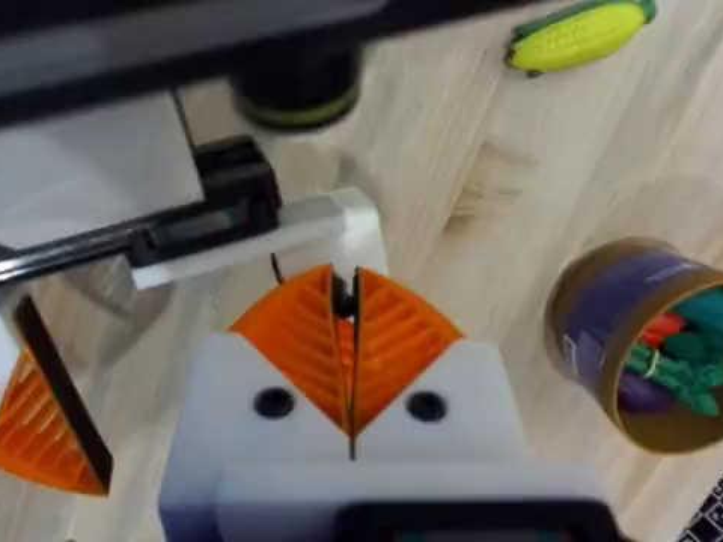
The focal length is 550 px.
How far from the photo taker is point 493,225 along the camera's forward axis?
41.9 centimetres

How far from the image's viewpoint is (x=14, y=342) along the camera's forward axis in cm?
18.3

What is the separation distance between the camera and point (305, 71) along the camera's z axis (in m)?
0.07

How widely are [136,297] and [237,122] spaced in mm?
140

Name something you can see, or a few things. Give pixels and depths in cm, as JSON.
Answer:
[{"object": "yellow vegetable", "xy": [582, 35], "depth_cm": 35.1}]

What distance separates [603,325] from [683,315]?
63mm

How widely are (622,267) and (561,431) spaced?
18.3cm

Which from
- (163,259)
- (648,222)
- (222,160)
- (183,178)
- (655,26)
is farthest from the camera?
(648,222)

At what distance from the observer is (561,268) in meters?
0.45

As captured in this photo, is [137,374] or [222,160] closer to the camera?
[222,160]

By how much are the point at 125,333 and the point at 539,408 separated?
0.35 m

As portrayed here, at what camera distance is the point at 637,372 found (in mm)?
410

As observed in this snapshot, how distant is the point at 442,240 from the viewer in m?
0.41

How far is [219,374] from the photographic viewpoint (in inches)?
5.74

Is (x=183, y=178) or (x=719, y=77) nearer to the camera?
(x=183, y=178)

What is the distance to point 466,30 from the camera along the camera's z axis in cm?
35.9

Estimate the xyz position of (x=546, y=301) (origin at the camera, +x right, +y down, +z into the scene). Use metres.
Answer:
(0.150, 0.025, 0.457)

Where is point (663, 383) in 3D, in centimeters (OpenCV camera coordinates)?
(21.7, 8.1, 40.8)
